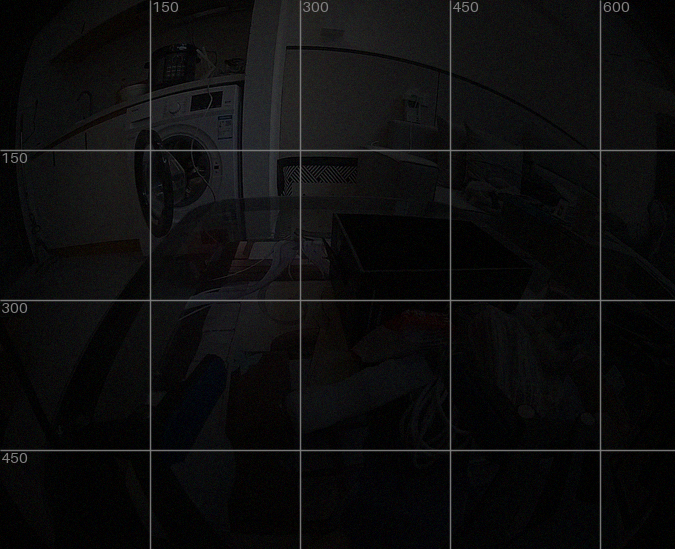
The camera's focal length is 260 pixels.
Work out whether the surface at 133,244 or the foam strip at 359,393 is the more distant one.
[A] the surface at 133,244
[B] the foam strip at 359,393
[A] the surface at 133,244
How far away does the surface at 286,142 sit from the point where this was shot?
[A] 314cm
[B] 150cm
[B] 150cm
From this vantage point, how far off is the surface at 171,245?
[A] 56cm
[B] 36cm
[B] 36cm
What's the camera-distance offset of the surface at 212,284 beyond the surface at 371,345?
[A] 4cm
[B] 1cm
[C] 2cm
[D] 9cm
[D] 9cm
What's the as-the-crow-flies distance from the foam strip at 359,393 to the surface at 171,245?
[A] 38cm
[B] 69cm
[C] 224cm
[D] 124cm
[A] 38cm
